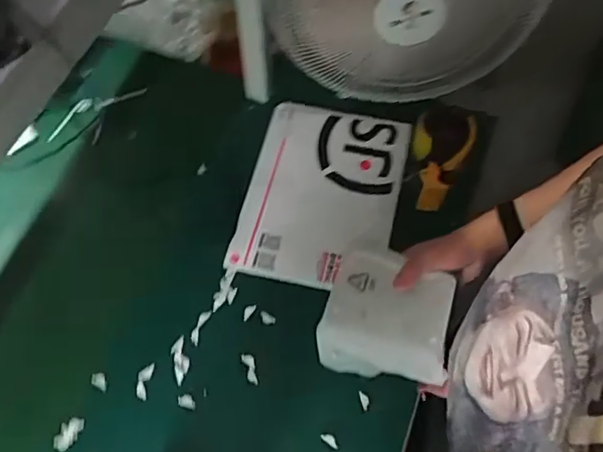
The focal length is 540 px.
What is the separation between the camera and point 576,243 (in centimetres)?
35.4

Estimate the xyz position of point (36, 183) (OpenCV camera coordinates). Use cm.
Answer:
(-46.3, -7.4, 94.1)

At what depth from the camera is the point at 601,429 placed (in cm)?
27.3

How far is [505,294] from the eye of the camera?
0.423m

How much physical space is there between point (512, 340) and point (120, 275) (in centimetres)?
59.6

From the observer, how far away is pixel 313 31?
0.832 metres

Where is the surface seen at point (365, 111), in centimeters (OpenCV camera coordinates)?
(11.2, -19.9, 94.4)

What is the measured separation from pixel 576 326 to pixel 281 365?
1.646ft

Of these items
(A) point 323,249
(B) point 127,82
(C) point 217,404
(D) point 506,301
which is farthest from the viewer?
(B) point 127,82

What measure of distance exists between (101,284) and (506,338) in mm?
605

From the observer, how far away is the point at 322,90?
96.9 centimetres

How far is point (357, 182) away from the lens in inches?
35.49

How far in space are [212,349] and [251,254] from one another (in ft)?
0.518

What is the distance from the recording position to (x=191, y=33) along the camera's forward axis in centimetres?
119.4

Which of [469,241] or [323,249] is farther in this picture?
[323,249]

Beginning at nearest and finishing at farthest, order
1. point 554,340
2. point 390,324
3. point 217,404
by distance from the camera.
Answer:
point 554,340 → point 390,324 → point 217,404

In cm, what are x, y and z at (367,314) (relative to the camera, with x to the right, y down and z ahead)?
(7.7, 10.3, 62.9)

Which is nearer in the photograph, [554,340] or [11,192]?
[554,340]

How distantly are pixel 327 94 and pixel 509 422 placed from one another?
2.319 feet

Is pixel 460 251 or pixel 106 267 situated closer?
pixel 460 251

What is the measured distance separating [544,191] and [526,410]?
32.0cm

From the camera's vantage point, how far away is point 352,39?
2.744ft

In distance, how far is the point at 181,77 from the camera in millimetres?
1022
